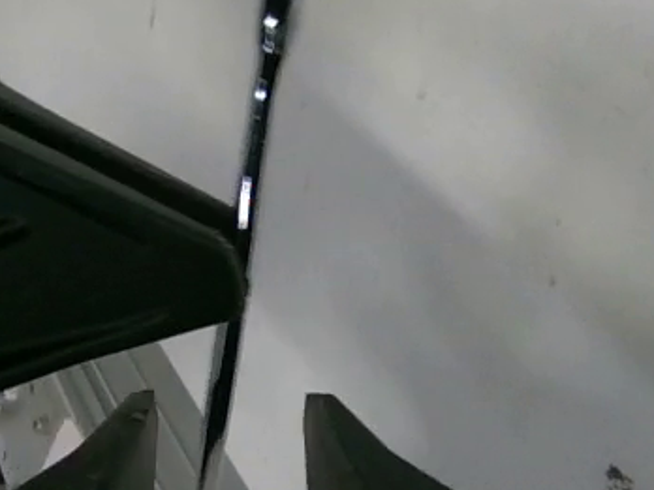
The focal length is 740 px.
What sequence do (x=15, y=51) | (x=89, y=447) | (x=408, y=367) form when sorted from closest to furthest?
(x=89, y=447) → (x=408, y=367) → (x=15, y=51)

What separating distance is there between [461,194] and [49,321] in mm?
140

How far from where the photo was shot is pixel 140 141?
1.168ft

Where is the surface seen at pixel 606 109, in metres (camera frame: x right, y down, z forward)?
(0.071, -0.034, 0.201)

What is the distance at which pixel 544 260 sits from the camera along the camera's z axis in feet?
0.680

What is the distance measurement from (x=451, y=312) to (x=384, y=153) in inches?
2.33

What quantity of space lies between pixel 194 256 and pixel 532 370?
11.8 centimetres

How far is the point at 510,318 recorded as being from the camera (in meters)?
0.212

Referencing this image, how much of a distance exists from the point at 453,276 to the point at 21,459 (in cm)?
30.6

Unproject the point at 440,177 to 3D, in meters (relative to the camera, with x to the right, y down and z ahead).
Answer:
(0.034, -0.020, 0.234)

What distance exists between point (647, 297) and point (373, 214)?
0.091 meters

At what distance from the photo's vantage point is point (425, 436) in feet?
0.739

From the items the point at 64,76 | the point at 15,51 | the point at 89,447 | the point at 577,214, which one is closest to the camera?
the point at 89,447

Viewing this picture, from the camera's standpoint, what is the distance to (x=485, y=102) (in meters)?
0.226

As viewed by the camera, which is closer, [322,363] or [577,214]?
[577,214]

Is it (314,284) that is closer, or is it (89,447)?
(89,447)

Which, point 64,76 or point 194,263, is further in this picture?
point 64,76

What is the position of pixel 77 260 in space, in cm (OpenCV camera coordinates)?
(-4.1, 0.2, 11.9)

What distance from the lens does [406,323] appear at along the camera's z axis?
235mm

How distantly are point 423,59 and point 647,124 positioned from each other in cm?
7.5

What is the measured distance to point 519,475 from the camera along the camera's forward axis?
204 mm

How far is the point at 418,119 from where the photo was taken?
0.794 ft

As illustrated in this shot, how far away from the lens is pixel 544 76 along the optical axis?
214 millimetres
